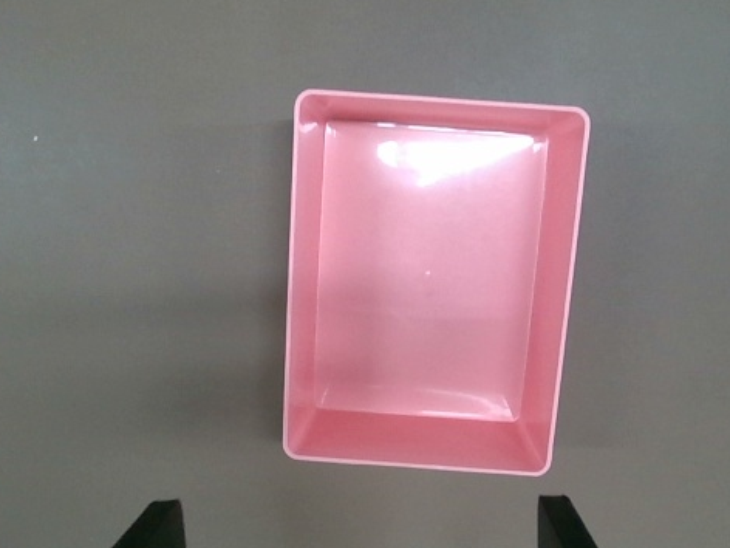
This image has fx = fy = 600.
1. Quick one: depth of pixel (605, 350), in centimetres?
59.9 cm
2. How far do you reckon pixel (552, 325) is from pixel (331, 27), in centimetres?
34.9 cm
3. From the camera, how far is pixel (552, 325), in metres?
0.533 m
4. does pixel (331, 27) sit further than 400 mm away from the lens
Yes
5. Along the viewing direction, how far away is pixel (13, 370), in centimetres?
65.6 cm
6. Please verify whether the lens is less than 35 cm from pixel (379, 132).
No
